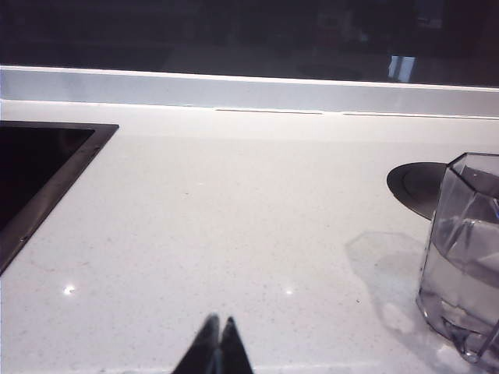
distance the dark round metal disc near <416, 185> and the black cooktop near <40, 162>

~43.7 cm

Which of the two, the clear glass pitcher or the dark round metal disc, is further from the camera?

the dark round metal disc

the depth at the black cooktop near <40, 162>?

~41.5 cm

